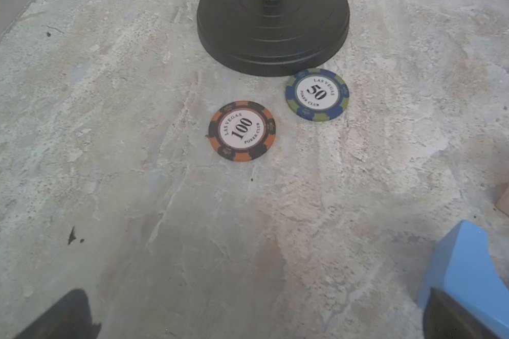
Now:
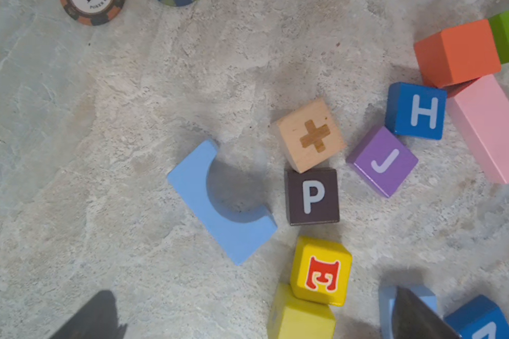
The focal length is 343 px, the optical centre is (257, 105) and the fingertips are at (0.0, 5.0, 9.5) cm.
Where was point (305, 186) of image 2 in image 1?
out of view
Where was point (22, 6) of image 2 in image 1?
[172, 163]
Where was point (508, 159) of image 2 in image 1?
out of view
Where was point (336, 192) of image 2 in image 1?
out of view
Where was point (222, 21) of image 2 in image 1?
[380, 120]
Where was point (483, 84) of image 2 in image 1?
out of view
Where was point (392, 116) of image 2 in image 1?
out of view
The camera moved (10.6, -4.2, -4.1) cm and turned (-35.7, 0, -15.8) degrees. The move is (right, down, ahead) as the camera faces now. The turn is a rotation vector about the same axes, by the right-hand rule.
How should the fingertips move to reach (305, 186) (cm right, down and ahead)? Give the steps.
In image 1: out of view, so can't triangulate
Depth ≈ 19.9 cm
Right of the camera ≈ 2.8 cm
Down from the camera ≈ 4.4 cm
From the fingertips = (right, down, depth) − fingertips = (2.8, 4.4, 19.9) − (0.0, 5.0, 9.5) = (2.8, -0.6, 10.4) cm
Between the fingers? no
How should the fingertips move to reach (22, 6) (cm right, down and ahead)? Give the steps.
In image 1: (172, 163)
Lens distortion: small
With the camera's turn undone = (172, 163) rotated by (35.7, 0, 15.8) degrees = (180, -91)
Disparity in x = 180 − 22 = 158 px
Pixels from centre = 180 − 257 = -77 px
Depth = (focal length × move right − pixels from centre × move ahead) ÷ disparity = (343 × 10.6 − (-77) × (-4.1)) ÷ 158 = (3635.8 − 315.7) ÷ 158 = 3320.1 ÷ 158 = 21.0 cm
Right of the camera ≈ -14.3 cm
Down from the camera ≈ -5.7 cm
From the fingertips = (right, down, depth) − fingertips = (-14.3, -5.7, 21.0) − (0.0, 5.0, 9.5) = (-14.3, -10.7, 11.5) cm
Between the fingers? no
